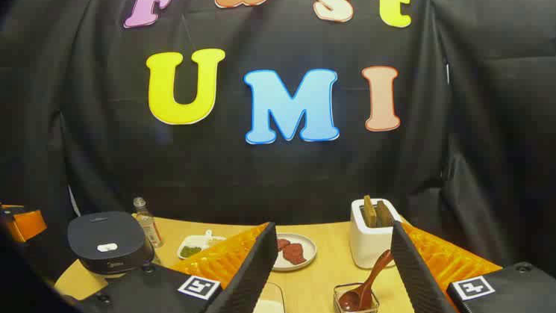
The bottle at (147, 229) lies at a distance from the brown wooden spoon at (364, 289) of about sixty-seven centimetres.
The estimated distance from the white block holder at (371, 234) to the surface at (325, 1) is one hundred three centimetres.
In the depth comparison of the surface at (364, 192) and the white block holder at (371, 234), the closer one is the white block holder at (371, 234).
